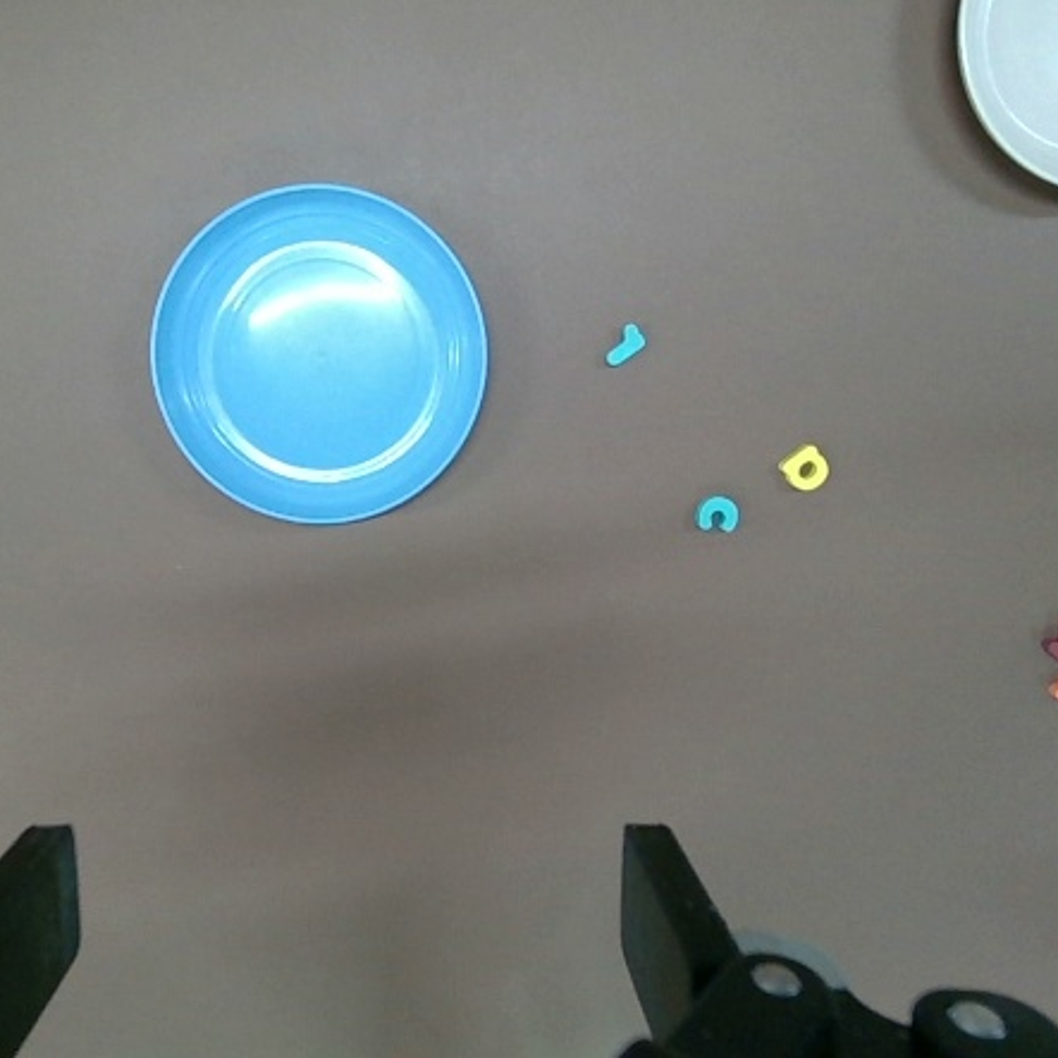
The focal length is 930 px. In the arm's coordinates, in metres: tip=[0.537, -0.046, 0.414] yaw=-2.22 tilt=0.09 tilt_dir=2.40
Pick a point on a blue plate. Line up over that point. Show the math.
Blue plate: pixel (316, 340)
Going straight down, the gripper lands at: (399, 477)
Gap right in the image ~ -0.048 m
Gap up in the image ~ 0.084 m
Image right, in the arm's axes = (cos(yaw), sin(yaw)) = (cos(-2.22), sin(-2.22)) = (-0.605, -0.797)
Image up, in the arm's axes = (-sin(yaw), cos(yaw)) = (0.797, -0.605)
Move = gap right * image right + gap up * image up = -0.048 * (-0.605, -0.797) + 0.084 * (0.797, -0.605) = (0.096, -0.013) m
New position = tip + move = (0.537, -0.046) + (0.096, -0.013) = (0.633, -0.059) m
Length of the move = sqrt(0.096**2 + (-0.013)**2) = 0.097 m
Lined up before moving (within 0.02 m)? 0.097 >= 0.02, so no
